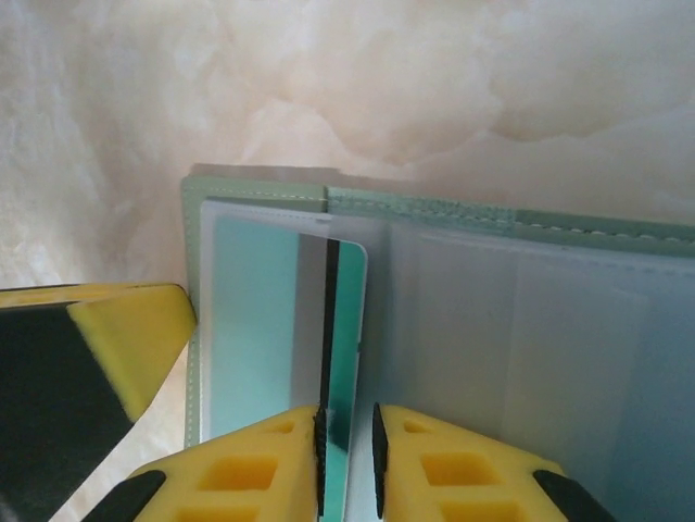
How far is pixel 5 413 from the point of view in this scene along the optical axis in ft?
0.31

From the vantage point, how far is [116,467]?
0.672ft

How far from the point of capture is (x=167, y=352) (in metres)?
0.13

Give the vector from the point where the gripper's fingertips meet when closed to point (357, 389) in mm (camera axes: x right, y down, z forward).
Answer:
(2, -6, 9)

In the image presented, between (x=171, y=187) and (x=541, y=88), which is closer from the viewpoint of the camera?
(x=541, y=88)

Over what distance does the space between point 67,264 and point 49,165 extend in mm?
48

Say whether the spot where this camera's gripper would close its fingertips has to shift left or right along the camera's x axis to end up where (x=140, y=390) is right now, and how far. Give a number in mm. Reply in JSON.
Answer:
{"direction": "left", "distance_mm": 56}

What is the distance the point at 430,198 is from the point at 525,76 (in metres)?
0.03

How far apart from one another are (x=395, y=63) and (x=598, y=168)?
0.04 metres

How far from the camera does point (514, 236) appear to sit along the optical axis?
78 mm

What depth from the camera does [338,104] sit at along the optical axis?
0.320ft

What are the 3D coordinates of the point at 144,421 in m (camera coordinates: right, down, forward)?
(-0.086, 0.066, 0.179)

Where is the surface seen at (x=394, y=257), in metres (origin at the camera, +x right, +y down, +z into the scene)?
(0.010, -0.002, 0.094)

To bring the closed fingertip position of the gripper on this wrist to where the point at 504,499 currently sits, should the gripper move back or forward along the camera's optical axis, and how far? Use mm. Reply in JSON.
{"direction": "back", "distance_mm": 36}

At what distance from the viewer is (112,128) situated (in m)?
0.16

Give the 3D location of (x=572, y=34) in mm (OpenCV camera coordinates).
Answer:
(36, -37, 68)

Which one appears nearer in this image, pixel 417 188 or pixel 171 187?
pixel 417 188

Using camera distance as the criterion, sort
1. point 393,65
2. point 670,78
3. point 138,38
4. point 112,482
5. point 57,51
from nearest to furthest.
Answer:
1. point 670,78
2. point 393,65
3. point 138,38
4. point 57,51
5. point 112,482

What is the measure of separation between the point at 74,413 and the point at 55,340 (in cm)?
1.9

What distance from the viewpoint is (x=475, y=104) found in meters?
0.08

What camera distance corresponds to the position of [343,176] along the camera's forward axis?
10.0 centimetres

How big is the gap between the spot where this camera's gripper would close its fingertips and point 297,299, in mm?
35

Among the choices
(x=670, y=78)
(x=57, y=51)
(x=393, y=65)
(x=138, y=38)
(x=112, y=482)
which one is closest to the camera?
(x=670, y=78)

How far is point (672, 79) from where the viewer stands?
0.203 feet

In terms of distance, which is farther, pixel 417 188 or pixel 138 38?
pixel 138 38

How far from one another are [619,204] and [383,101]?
4.9 cm

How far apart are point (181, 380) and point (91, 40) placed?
133 mm
